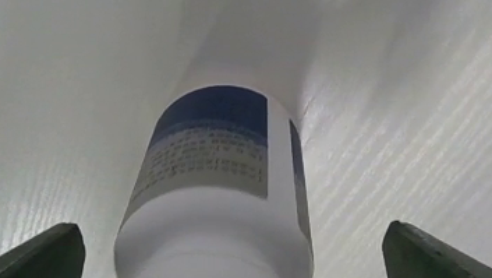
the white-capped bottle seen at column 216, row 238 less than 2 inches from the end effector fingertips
Yes

